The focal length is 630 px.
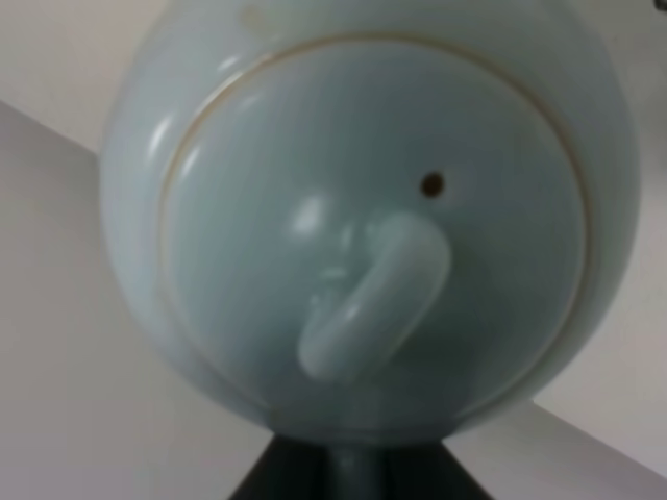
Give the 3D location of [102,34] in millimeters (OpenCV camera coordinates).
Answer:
(-103, -96, 279)

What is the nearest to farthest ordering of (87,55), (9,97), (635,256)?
(635,256) < (87,55) < (9,97)

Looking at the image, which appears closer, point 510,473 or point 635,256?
point 635,256

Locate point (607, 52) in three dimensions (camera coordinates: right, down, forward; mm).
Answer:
(67, -51, 161)

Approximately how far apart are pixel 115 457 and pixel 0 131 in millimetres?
227

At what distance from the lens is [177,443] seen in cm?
39.5

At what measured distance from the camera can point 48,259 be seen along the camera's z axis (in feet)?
1.350

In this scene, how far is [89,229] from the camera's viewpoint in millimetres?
421

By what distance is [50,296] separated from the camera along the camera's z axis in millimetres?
405

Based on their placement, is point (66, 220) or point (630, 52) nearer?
point (630, 52)

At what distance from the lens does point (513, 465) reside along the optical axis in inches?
15.34

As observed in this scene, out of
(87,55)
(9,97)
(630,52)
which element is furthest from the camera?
(9,97)

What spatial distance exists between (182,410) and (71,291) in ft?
0.345

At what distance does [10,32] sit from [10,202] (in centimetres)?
13.6

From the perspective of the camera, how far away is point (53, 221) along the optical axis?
1.375 ft

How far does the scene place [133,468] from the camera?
1.272ft

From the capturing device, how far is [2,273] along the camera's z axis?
404 millimetres

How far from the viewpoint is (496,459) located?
390 mm

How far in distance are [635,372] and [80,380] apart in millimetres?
316

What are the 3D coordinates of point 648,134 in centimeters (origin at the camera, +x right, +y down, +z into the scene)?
(9.0, -3.5, 18.6)

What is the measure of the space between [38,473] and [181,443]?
0.084 meters

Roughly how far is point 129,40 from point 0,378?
23.3cm

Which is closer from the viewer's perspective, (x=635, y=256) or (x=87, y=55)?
(x=635, y=256)
